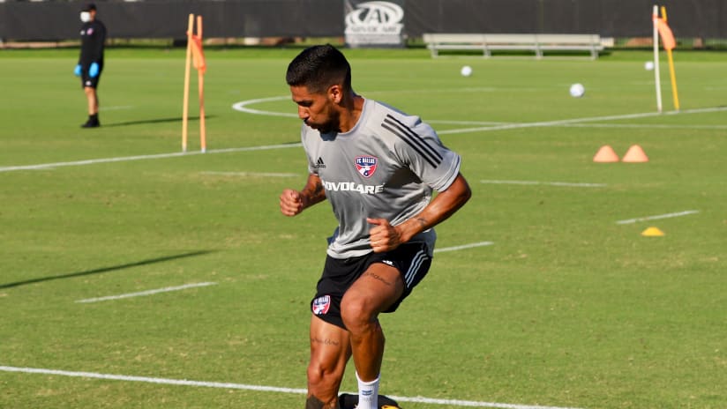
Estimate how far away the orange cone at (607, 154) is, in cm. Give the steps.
Edges: (592, 158), (619, 158)
Physical size ≈ 37.1 cm
Size in pixels = 619 - 592 = 27 px
Focal length ≈ 1510 px
Depth = focal length * physical size / size in pixels = 1510 * 37.1 / 27 = 2074.9 cm
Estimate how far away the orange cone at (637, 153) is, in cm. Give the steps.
Edges: (622, 159), (648, 159)
Physical size ≈ 36.5 cm
Size in pixels = 648 - 622 = 26 px
Depth = focal length * physical size / size in pixels = 1510 * 36.5 / 26 = 2119.8 cm
